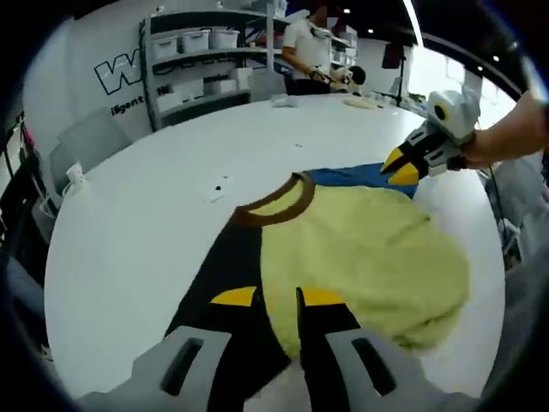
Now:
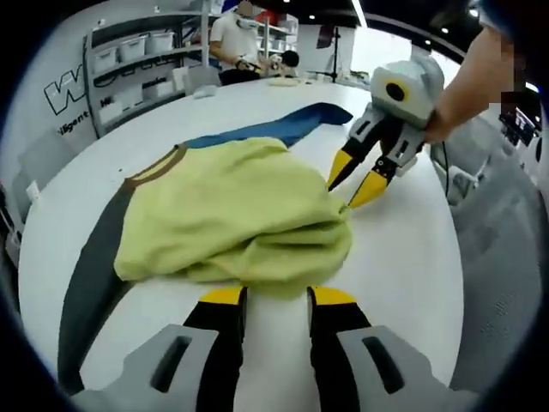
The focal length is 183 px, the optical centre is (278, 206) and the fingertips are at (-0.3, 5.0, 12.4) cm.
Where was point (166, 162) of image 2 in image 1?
[295, 199]
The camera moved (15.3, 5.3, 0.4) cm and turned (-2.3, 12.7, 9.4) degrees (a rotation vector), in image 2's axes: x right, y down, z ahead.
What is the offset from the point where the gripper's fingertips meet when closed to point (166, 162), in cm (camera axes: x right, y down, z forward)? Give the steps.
In image 1: (295, 199)
Lens distortion: too large to triangulate
Depth by eye ≈ 26.7 cm
Right of the camera ≈ -19.2 cm
Down from the camera ≈ -7.5 cm
Offset = (right, down, depth) - fingertips = (-19.2, -7.5, 26.7) - (-0.3, 5.0, 12.4) = (-18.9, -12.5, 14.3) cm
Is that point where the fingertips would close? no
